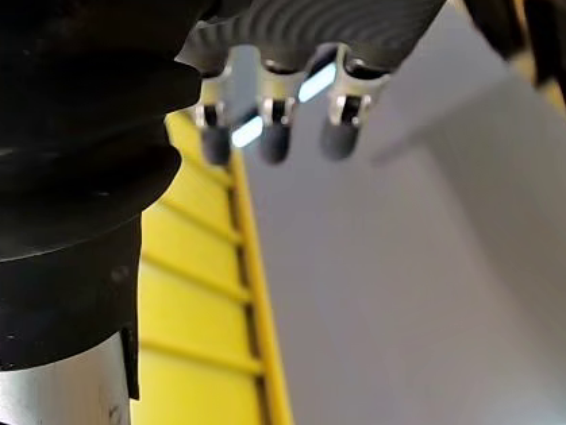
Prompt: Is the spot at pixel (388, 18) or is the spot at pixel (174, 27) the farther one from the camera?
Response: It's the spot at pixel (388, 18).

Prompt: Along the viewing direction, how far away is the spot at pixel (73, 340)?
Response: Roughly 7.1 cm from the viewpoint.

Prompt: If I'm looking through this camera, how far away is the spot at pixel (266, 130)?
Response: Somewhere near 18.9 cm.

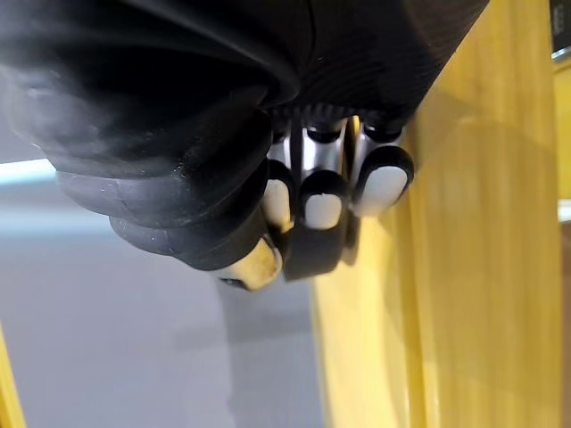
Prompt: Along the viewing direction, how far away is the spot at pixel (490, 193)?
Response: Roughly 12.3 cm from the viewpoint.

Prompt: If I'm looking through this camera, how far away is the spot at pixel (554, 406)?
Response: Somewhere near 13.9 cm.

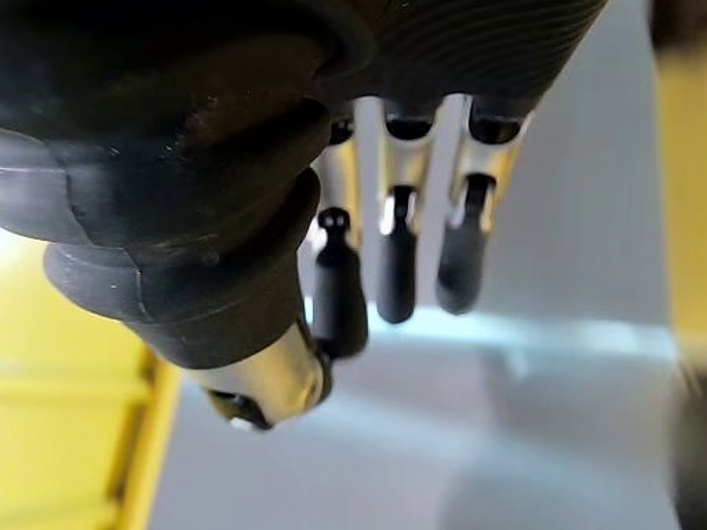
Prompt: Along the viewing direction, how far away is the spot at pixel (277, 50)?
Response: Roughly 5.4 cm from the viewpoint.

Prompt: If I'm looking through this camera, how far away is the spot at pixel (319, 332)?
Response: Somewhere near 12.1 cm.

